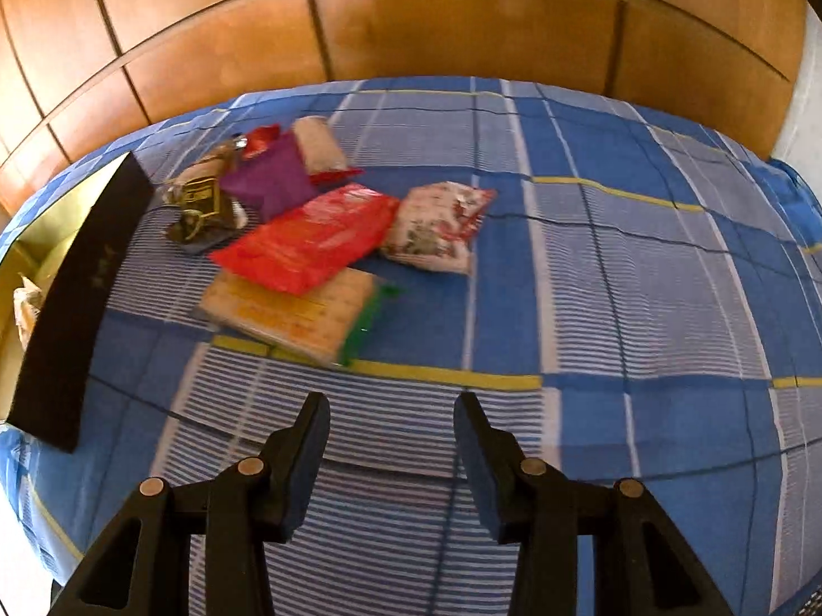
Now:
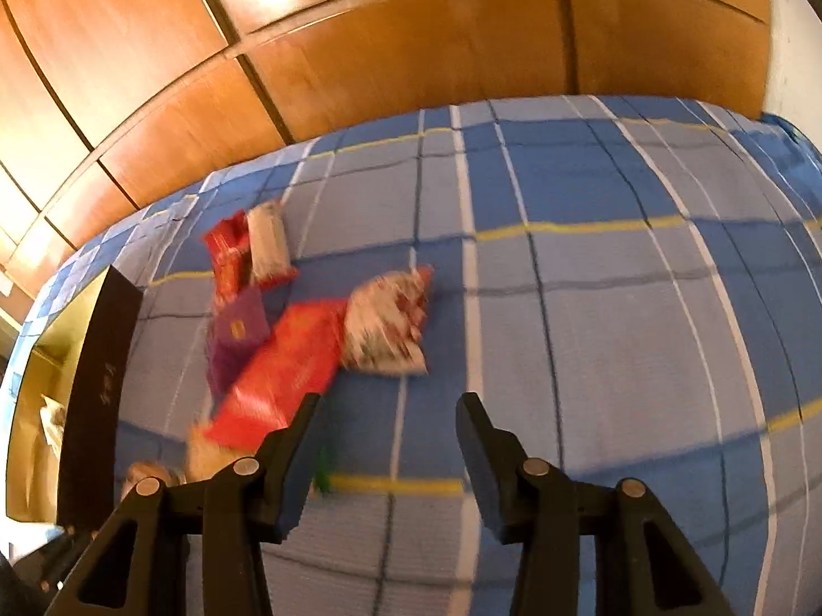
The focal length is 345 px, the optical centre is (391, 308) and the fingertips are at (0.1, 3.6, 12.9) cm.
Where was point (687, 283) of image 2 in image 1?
[706, 254]
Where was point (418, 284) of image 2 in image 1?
[479, 199]
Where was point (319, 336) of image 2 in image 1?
[367, 211]
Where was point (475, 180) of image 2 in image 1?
[529, 137]
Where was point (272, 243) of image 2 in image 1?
[318, 146]
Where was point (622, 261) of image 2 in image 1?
[655, 226]
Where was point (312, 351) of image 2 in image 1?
[357, 221]
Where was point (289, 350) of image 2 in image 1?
[331, 213]
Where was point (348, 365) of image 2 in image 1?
[387, 249]
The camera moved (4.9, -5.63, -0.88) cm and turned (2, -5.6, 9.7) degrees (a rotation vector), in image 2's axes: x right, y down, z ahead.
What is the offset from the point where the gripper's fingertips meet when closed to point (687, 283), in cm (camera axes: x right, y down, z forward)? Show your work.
Match in image 1: (706, 254)
Lens distortion: too large to triangulate
Depth ≈ 15.5 cm
Right of the camera ≈ 18.5 cm
Down from the camera ≈ -1.6 cm
From the fingertips = (right, down, depth) − fingertips = (18.5, -1.6, 15.5) − (0.1, 3.6, 12.9) = (18.4, -5.2, 2.6) cm
Between the fingers? no
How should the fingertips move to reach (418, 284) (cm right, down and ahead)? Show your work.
Match in image 1: (479, 199)
Lens distortion: too large to triangulate
Depth ≈ 19.3 cm
Right of the camera = (x − centre x) × depth ÷ focal length = (418 − 391) × 19.3 ÷ 345 = 1.5 cm
Down from the camera = (y − centre y) × depth ÷ focal length = (284 − 308) × 19.3 ÷ 345 = -1.3 cm
From the fingertips = (right, down, depth) − fingertips = (1.5, -1.3, 19.3) − (0.1, 3.6, 12.9) = (1.4, -4.9, 6.4) cm
Between the fingers? no
